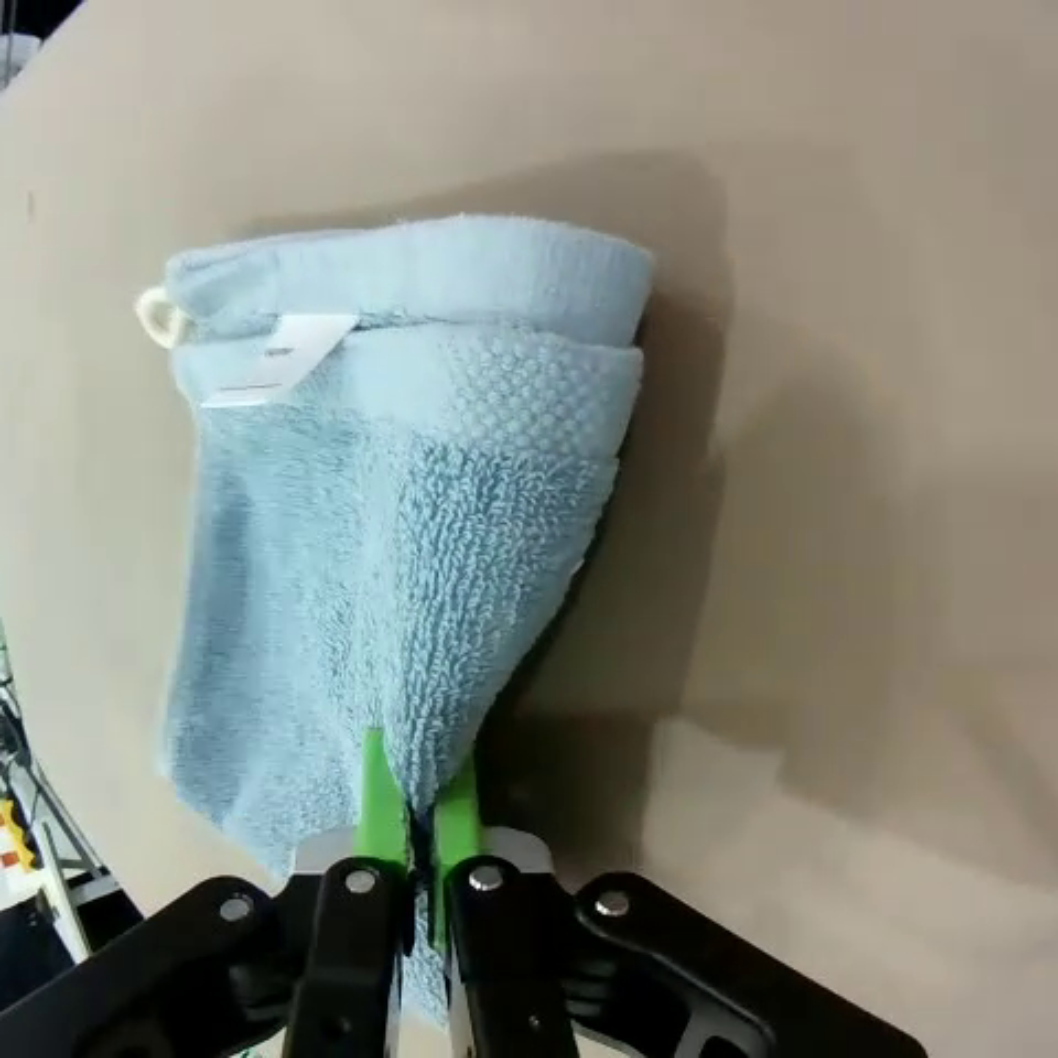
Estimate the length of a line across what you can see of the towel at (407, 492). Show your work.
Real size: about 10.0 cm
Endpoints: (406, 795), (409, 226)
Size in pixels = sqrt((409 - 406)^2 + (795 - 226)^2) = 569 px
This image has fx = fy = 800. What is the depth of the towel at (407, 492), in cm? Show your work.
Depth = focal length * real size / size in pixels = 800 * 10.0 / 569 = 14.1 cm
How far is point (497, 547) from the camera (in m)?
0.124
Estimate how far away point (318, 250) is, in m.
0.170
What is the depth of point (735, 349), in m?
0.125
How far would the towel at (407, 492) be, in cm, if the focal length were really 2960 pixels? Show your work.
Depth = focal length * real size / size in pixels = 2960 * 10.0 / 569 = 52.0 cm
